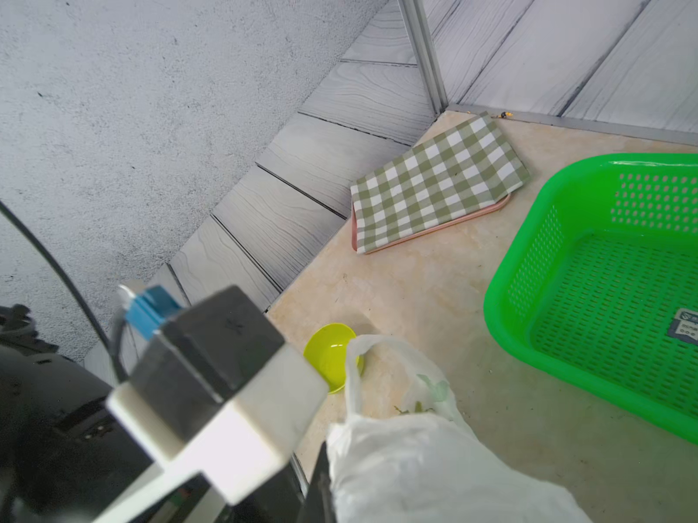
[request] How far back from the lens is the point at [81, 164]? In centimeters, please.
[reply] about 44.2 cm
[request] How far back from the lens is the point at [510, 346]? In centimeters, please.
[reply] about 31.3 cm
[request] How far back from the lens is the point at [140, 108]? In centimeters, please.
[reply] about 45.7 cm
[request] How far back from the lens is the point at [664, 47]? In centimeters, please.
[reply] about 40.6 cm
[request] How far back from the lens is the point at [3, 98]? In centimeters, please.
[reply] about 37.4 cm
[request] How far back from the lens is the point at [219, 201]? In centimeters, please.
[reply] about 57.9 cm
